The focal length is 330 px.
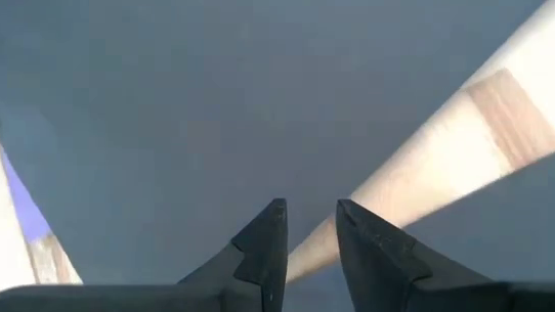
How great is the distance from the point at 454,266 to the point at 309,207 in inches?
3.09

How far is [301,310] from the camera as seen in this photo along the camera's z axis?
0.13 meters

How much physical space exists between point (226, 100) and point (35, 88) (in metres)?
0.11

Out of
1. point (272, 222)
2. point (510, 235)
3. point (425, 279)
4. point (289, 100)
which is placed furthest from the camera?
point (289, 100)

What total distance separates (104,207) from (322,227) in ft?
0.34

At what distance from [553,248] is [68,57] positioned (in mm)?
239

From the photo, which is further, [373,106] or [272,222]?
[373,106]

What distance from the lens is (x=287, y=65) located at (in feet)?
0.50

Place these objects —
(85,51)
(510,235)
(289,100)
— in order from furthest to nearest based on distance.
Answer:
(85,51), (289,100), (510,235)

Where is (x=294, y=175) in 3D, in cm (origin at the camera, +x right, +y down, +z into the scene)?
(0.7, 0.8, 14.4)

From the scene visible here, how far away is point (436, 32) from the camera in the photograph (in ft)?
0.47

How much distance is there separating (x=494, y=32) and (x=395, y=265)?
0.12 m

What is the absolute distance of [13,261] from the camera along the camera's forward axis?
0.548ft

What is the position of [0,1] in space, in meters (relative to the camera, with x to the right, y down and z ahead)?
(-0.162, -0.091, 0.199)

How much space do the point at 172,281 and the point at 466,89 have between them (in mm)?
149

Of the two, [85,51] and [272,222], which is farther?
[85,51]

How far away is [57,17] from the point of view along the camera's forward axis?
0.19m

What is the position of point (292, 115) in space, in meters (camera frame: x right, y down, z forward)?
(0.007, -0.018, 0.150)

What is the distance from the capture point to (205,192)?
0.15 meters

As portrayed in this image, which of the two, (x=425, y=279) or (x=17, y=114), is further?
(x=17, y=114)

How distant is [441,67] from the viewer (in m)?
0.14

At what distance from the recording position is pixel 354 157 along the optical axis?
140 millimetres

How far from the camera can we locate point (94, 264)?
0.16 m
